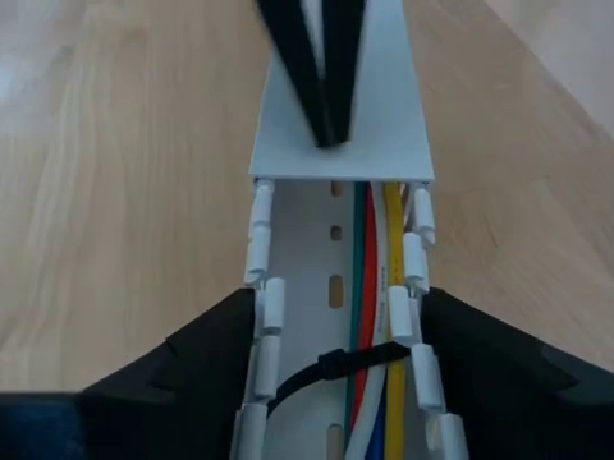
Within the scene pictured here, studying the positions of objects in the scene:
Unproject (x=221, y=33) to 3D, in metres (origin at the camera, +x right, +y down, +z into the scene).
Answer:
(-0.053, -0.122, 0.257)

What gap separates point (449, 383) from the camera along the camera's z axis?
0.09m

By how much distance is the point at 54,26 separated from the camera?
268 mm

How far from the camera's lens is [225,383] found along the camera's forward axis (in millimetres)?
78

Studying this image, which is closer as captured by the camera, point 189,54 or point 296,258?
point 296,258

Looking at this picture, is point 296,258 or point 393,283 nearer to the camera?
point 393,283

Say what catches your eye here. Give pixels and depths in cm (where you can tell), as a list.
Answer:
- cables [371, 276]
- thin black ziptie [339, 364]: 11.6 cm
- flat white lid [388, 122]: 12.8 cm

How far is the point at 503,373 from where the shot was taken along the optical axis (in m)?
0.07

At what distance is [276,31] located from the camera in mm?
105

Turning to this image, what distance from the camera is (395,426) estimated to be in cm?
10.7

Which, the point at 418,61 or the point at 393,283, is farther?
the point at 418,61

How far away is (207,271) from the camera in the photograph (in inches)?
5.97

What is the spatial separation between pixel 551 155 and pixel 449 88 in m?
0.06

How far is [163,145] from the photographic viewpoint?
0.20m

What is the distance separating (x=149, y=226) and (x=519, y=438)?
0.14 m

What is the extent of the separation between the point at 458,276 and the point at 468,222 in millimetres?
26

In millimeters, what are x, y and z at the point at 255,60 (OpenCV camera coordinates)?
(-30, -97, 238)

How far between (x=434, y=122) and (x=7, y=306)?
194 mm
